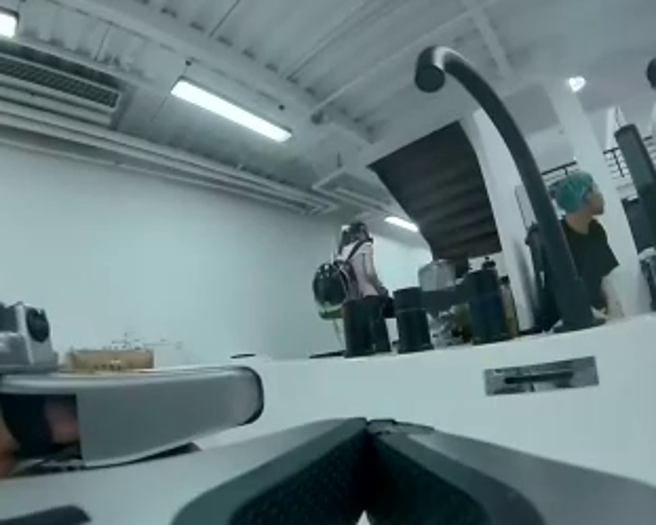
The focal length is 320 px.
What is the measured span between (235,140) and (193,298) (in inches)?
70.08

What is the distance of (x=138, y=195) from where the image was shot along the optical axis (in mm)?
3074

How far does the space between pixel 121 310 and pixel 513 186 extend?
4.637m

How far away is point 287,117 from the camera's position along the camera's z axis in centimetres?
314.7

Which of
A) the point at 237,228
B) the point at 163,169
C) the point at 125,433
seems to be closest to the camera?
the point at 125,433

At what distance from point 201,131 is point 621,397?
3719mm

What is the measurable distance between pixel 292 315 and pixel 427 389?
3.881 meters

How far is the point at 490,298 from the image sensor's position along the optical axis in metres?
0.313

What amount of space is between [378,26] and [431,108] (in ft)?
3.495

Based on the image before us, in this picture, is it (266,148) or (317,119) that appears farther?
(266,148)

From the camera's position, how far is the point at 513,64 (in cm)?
242.7

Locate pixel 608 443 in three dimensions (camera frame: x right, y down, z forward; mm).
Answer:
(238, 161, 192)

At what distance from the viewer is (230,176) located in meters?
3.519

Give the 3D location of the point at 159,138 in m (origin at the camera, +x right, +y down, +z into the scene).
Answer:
(-1.841, -1.327, 3.164)

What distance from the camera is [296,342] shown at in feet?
13.342

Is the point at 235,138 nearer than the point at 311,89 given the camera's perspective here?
No

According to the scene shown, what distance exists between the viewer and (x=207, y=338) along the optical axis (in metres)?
3.247

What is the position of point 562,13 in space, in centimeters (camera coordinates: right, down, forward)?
(191.9, -213.6, 184.5)

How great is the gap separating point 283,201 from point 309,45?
7.659 feet

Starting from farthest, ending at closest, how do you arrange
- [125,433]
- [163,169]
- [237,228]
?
[237,228], [163,169], [125,433]

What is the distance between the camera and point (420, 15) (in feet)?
6.686

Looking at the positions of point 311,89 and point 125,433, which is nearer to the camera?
point 125,433

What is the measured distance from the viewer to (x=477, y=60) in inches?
97.61
